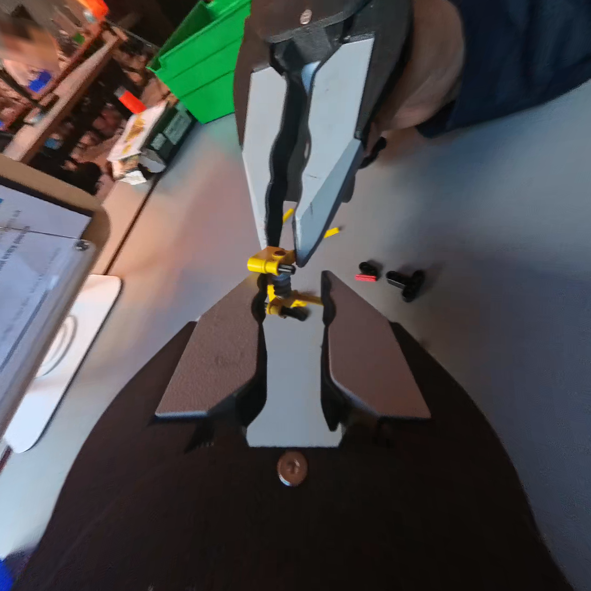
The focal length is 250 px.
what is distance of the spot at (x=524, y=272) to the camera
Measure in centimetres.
15.0 centimetres
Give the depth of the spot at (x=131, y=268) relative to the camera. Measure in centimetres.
35.7 centimetres
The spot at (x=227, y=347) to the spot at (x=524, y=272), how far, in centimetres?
17.8 centimetres
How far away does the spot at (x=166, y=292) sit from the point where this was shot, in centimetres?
29.8 centimetres
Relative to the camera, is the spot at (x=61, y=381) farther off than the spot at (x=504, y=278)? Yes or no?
yes
